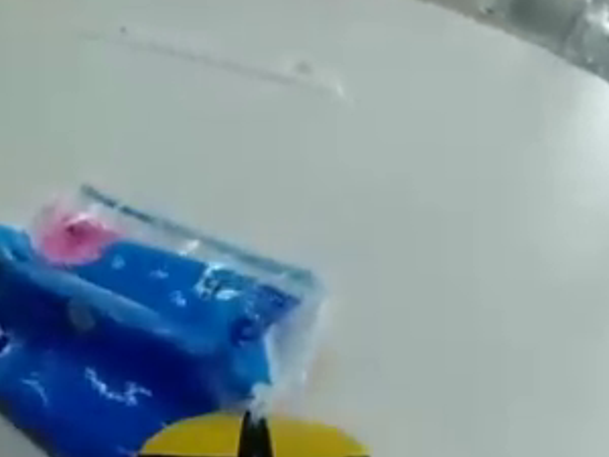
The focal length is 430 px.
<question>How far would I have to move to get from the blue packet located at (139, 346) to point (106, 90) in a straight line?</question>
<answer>24.5 cm.</answer>
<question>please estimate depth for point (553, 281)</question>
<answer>23.9 cm.</answer>
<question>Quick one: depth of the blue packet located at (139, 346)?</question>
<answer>13.0 cm.</answer>
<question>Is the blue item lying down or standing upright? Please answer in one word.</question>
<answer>Lying</answer>
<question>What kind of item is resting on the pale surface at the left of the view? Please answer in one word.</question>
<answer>Packet</answer>
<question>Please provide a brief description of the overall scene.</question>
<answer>A shiny blue packet with a pink detail and clear plastic edges lies on a smooth, pale surface. A yellow, rounded part with a dark piece in front of it is visible at the bottom edge, and something transparent or shiny appears in the upper right corner. The image is somewhat blurry, and most of the surface is bare.</answer>
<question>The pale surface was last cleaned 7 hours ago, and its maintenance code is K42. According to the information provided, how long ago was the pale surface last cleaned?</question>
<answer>7 hours ago</answer>
